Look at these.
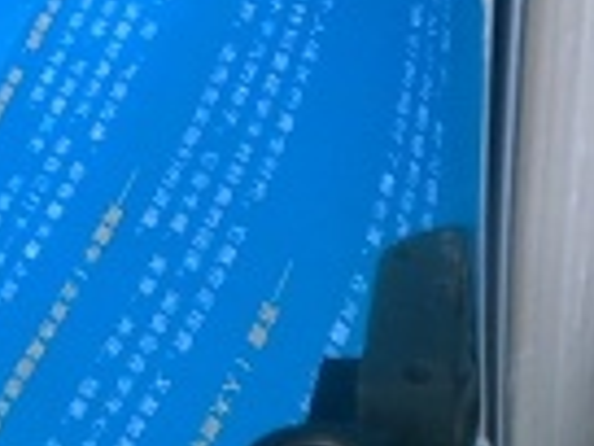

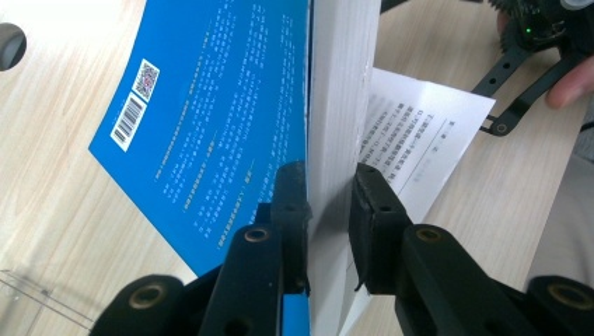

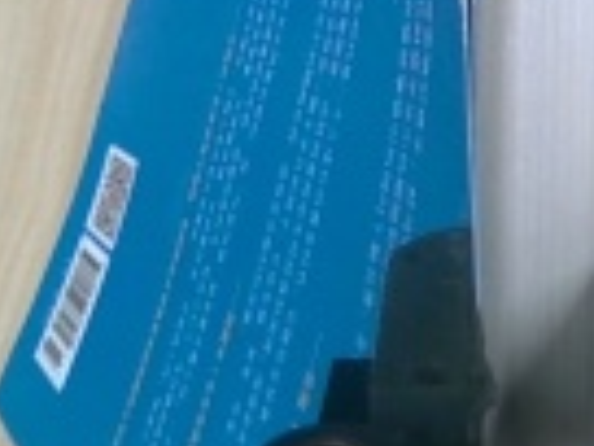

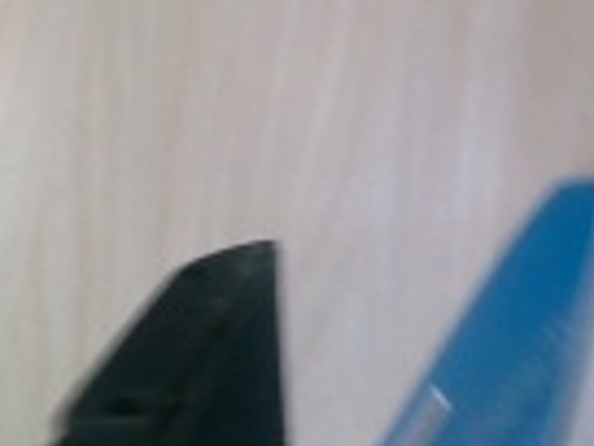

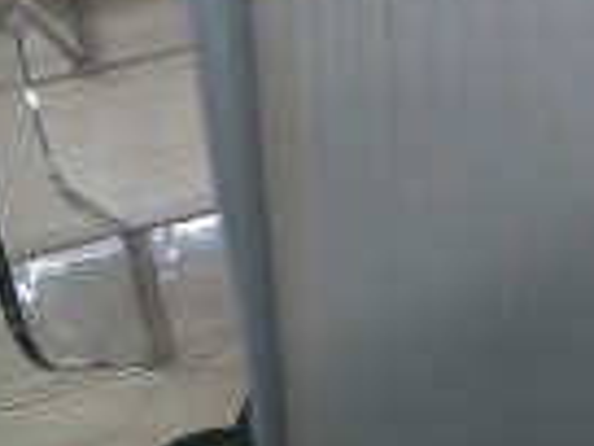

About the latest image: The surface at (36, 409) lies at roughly 12in from the camera.
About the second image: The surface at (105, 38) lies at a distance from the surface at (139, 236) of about 8in.
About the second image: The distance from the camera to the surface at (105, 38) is 11in.
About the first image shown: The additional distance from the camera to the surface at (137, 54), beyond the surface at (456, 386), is 6in.
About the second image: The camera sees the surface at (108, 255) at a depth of 10in.
